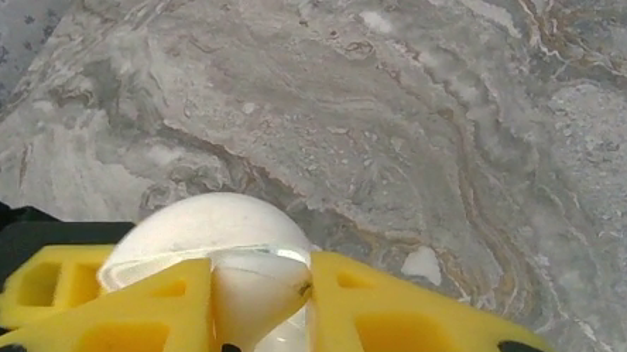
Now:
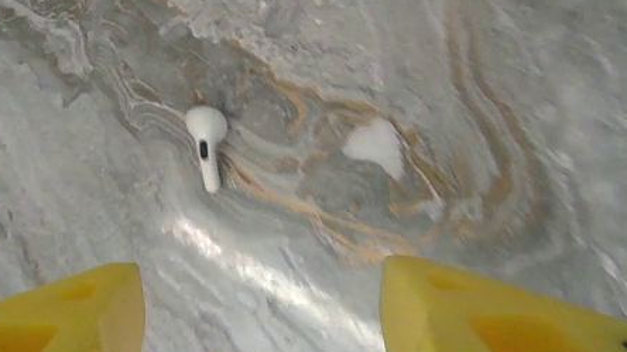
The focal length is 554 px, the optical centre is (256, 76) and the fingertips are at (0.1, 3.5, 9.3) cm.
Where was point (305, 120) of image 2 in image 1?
[377, 253]
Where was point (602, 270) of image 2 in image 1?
[585, 335]
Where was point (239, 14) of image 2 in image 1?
[337, 193]
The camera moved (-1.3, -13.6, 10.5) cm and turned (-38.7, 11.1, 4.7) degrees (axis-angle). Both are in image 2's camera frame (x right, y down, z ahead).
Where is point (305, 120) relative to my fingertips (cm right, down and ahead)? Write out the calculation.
Match in image 1: (377, 253)
Lens distortion: small
Without the rotation = (377, 253) rotated by (38.7, -11.1, -4.7) degrees = (263, -143)
Disparity in y = -143 - 120 = -263 px
Pixels from centre = -143 - 76 = -219 px
Depth = (focal length * move down - pixels from centre * move ahead) / disparity = (554 * (-13.6) - (-219) * 10.5) / (-263) = (-7534.4 - (-2299.5)) / (-263) = -5234.9 / (-263) = 19.9 cm
Right of the camera = (x - centre x) * depth / focal length = (305 - 256) * 19.9 / 554 = 1.8 cm
Down from the camera = (y - centre y) * depth / focal length = (120 - 76) * 19.9 / 554 = 1.6 cm
Offset = (right, down, depth) - fingertips = (1.8, 1.6, 19.9) - (0.1, 3.5, 9.3) = (1.7, -1.9, 10.6) cm
If I closed now, would that point be between the fingertips? no
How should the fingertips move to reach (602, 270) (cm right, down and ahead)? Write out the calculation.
Match in image 1: (585, 335)
Lens distortion: small
Without the rotation = (585, 335) rotated by (38.7, -11.1, -4.7) degrees = (441, -84)
Disparity in y = -84 - 270 = -354 px
Pixels from centre = -84 - 76 = -160 px
Depth = (focal length * move down - pixels from centre * move ahead) / disparity = (554 * (-13.6) - (-160) * 10.5) / (-354) = (-7534.4 - (-1680)) / (-354) = -5854.4 / (-354) = 16.5 cm
Right of the camera: about 10.5 cm
Down from the camera: about 5.9 cm
Offset = (right, down, depth) - fingertips = (10.5, 5.9, 16.5) - (0.1, 3.5, 9.3) = (10.4, 2.4, 7.2) cm
If I closed now, would that point be between the fingertips? no
